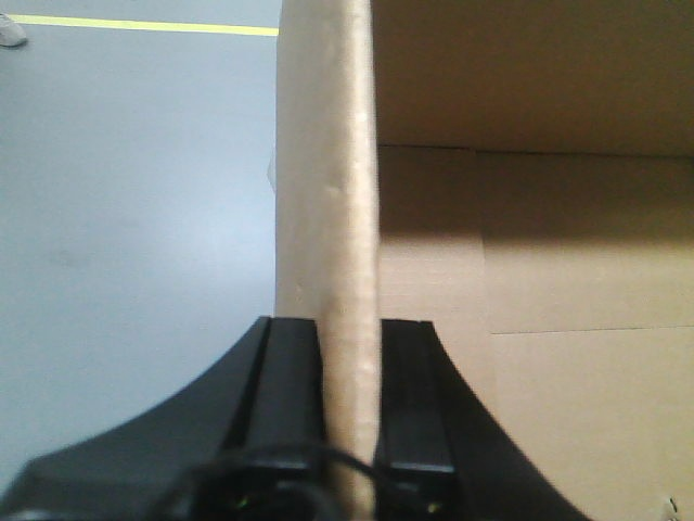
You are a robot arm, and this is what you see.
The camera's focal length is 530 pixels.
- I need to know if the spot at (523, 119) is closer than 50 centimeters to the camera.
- Yes
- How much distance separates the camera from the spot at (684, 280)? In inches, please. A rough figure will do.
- About 15 inches.
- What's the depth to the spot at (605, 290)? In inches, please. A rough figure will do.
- 15 inches from the camera.
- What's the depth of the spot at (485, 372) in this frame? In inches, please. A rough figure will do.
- The depth is 13 inches.
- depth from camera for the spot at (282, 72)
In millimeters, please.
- Somewhere near 227 millimeters.
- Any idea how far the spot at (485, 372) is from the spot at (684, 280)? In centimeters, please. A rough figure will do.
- Best guess: 17 centimeters.
